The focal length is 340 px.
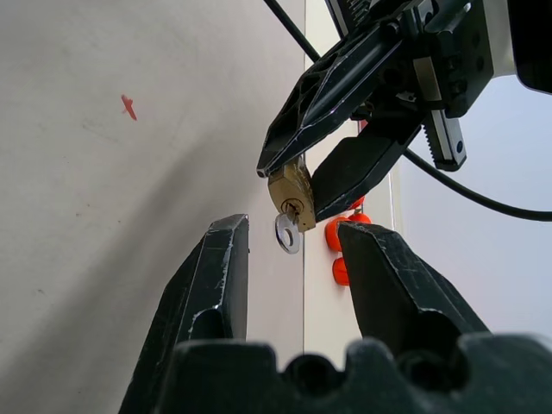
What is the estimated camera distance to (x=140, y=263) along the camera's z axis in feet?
0.64

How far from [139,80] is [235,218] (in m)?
0.16

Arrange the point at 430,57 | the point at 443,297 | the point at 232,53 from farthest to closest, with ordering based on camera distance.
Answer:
the point at 232,53
the point at 430,57
the point at 443,297

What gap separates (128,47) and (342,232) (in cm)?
18.7

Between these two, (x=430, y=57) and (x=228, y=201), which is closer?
(x=430, y=57)

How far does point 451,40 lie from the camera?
11.4cm

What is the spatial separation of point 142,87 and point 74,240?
107 millimetres

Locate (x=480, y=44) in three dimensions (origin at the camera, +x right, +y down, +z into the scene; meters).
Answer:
(0.077, -0.061, 0.126)

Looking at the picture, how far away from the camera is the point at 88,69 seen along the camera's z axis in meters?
0.19

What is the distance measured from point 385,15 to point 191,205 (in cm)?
16.2

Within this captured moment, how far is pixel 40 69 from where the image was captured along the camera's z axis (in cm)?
16.5

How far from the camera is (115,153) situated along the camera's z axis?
0.19 m

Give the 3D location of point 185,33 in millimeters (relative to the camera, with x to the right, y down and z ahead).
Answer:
(-69, -134, 259)

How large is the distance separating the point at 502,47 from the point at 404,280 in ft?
0.38

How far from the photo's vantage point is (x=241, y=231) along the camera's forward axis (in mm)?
97

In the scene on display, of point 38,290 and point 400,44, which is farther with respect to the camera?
point 38,290

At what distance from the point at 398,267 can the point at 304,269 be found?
27.7 centimetres

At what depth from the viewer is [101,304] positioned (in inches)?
6.73

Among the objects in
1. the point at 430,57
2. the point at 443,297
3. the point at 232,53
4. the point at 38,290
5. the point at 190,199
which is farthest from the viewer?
the point at 232,53

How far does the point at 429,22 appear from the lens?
119 millimetres

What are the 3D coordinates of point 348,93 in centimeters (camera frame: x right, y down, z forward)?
(2.5, -3.8, 11.3)

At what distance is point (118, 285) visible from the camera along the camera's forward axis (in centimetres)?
18.1

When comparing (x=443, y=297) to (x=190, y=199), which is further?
(x=190, y=199)
